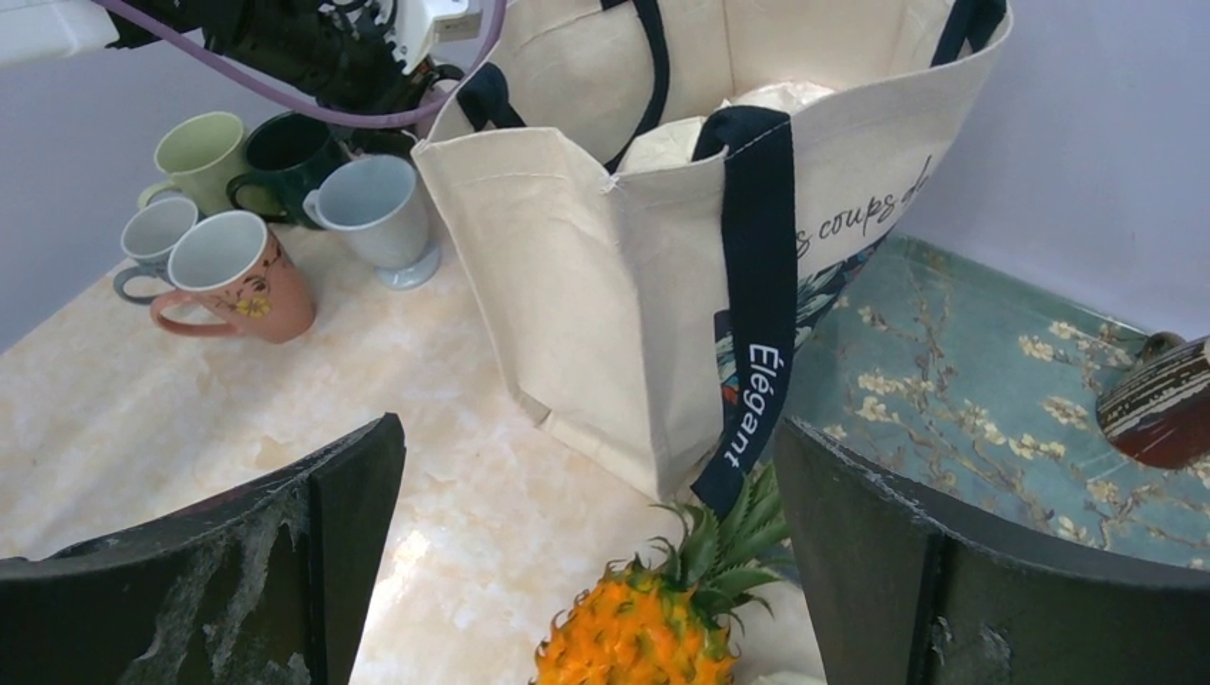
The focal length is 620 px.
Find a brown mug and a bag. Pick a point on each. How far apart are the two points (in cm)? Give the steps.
Brown mug: at (224, 253), depth: about 52.1 cm
Bag: at (665, 243), depth: about 29.6 cm
Offset in the image plane: about 35.4 cm
Depth offset = 52.1 - 29.6 = 22.5 cm
Distance = sqrt(offset in the image plane^2 + depth offset^2) = sqrt(35.4^2 + 22.5^2) = 41.9 cm
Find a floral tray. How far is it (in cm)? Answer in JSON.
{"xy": [955, 367], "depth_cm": 47.0}
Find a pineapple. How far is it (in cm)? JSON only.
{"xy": [644, 631], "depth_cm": 31.4}
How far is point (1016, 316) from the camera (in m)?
0.488
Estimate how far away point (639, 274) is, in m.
0.295
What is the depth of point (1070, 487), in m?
0.413
